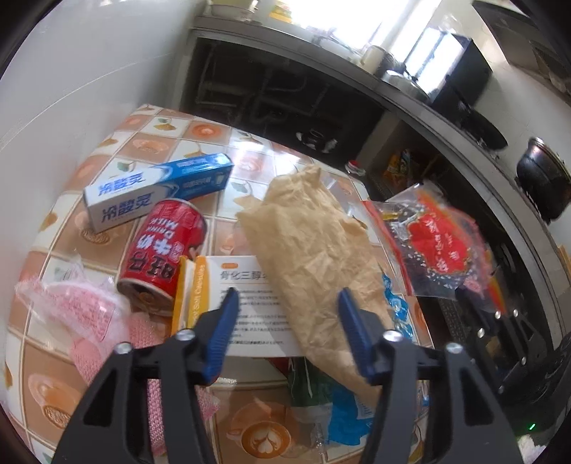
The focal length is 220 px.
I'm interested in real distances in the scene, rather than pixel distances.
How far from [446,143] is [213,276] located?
2.686 feet

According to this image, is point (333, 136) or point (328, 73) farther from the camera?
point (333, 136)

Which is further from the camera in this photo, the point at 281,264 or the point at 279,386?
the point at 279,386

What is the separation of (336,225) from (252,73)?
137.1 cm

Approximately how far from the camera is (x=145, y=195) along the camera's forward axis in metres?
0.201

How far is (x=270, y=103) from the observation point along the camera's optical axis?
121.6 cm

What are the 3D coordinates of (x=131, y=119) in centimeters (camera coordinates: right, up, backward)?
(-33.9, 25.4, -35.1)

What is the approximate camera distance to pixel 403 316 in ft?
0.903

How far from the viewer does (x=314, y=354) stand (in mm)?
110

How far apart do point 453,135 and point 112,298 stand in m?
0.897

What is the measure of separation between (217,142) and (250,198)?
0.170 metres

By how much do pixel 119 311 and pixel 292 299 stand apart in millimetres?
122

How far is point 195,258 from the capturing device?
174 mm

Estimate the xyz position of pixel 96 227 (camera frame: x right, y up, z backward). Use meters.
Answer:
(-0.199, 0.007, -0.168)

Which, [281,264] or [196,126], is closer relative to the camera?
[281,264]

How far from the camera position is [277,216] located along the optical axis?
0.134 meters

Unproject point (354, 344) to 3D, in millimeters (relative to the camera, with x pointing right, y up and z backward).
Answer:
(29, -46, -79)

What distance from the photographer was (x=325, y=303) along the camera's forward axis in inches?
4.71

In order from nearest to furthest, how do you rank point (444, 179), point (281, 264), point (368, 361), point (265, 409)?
point (368, 361)
point (281, 264)
point (265, 409)
point (444, 179)

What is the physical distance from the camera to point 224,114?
51.04 inches

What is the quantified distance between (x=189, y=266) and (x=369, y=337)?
0.130 meters

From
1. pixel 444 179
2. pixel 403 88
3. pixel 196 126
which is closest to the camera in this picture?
pixel 196 126

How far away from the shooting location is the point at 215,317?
0.087 m
